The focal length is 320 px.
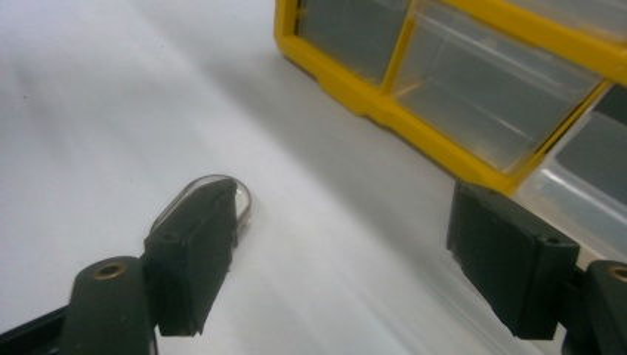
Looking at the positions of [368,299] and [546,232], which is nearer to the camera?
[546,232]

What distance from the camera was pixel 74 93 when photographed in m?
0.249

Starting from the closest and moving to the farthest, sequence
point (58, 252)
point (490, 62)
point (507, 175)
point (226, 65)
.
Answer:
point (58, 252)
point (490, 62)
point (507, 175)
point (226, 65)

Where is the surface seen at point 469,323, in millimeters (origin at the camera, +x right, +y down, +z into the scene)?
(87, 80, 176)

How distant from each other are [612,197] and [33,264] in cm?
31.7

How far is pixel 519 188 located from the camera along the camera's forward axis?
0.210 metres

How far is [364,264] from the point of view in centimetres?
19.1

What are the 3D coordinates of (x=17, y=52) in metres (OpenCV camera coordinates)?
(-0.252, -0.108, 0.272)

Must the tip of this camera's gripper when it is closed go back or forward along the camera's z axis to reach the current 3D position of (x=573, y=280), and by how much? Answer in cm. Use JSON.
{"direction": "back", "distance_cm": 4.8}

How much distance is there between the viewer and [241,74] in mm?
303

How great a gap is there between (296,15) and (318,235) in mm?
220

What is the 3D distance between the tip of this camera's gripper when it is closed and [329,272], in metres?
0.084

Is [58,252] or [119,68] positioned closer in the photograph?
[58,252]

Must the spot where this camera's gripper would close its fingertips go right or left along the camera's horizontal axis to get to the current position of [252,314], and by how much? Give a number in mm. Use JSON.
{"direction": "left", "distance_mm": 39}

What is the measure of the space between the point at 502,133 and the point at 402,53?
0.301 ft

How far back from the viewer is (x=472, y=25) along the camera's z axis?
19.3 cm

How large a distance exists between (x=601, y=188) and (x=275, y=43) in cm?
30.8

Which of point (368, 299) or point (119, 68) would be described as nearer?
point (368, 299)

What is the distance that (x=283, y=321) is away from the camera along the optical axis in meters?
0.161

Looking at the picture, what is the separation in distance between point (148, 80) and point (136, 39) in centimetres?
7.4

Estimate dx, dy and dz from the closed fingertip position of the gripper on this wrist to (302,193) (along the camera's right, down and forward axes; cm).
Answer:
(-1.6, 0.2, 10.7)

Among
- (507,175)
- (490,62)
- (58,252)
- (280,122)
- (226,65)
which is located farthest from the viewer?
(226,65)

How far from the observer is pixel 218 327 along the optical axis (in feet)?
0.508

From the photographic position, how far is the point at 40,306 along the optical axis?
149 mm

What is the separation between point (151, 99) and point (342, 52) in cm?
16.8

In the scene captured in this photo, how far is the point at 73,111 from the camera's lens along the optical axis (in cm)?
23.6

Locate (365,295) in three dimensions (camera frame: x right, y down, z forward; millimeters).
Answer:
(30, 65, 178)
